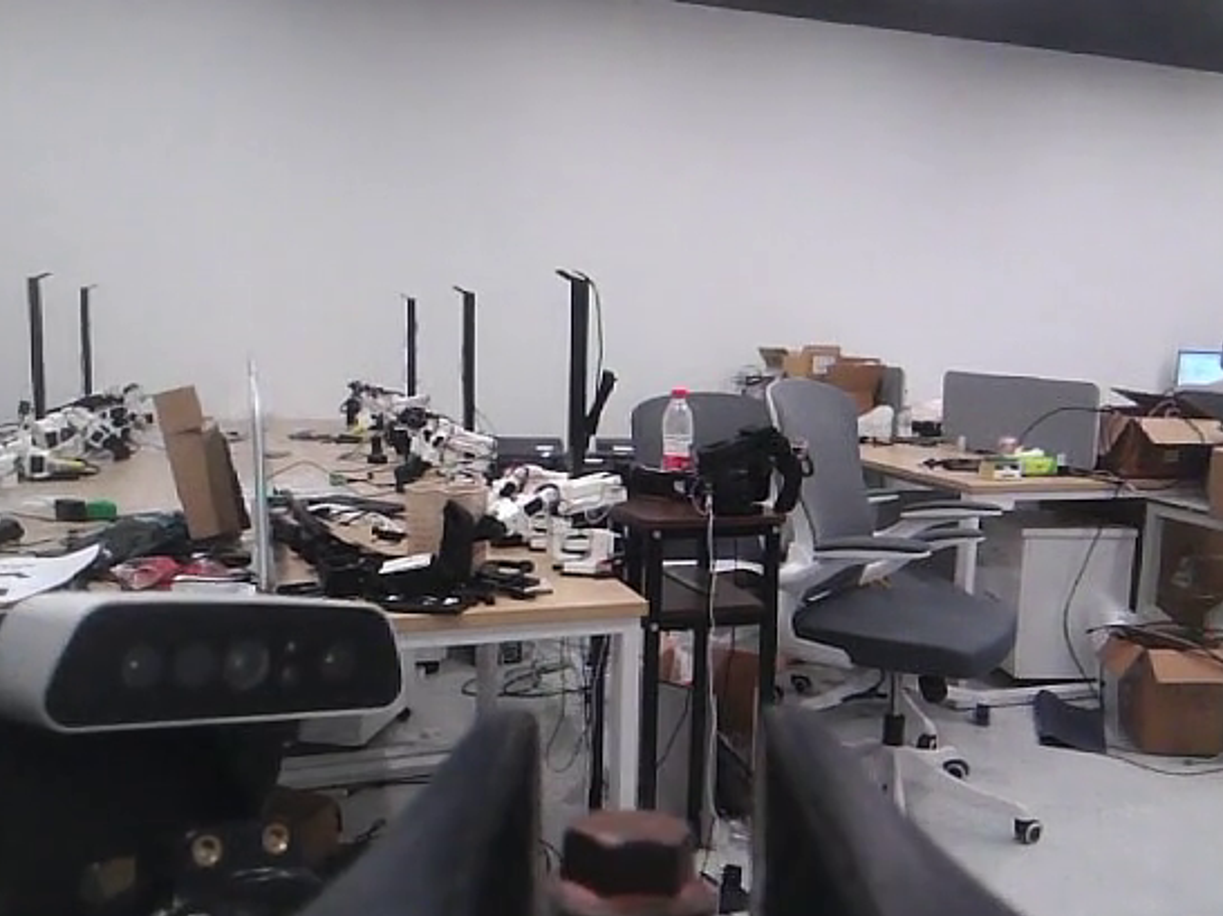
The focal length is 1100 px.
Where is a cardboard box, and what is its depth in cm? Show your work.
Pixel: (204, 475)
Opposite edges: (181, 389), (222, 536)
Size in the image = sqrt((222 - 181)**2 + (536 - 389)**2) = 153 px
Actual size ~ 26.5 cm
Depth = focal length * actual size / size in the image = 1100 * 26.5 / 153 = 190.5 cm
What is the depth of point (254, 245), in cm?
373.2
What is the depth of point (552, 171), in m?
3.97
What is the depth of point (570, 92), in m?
3.96
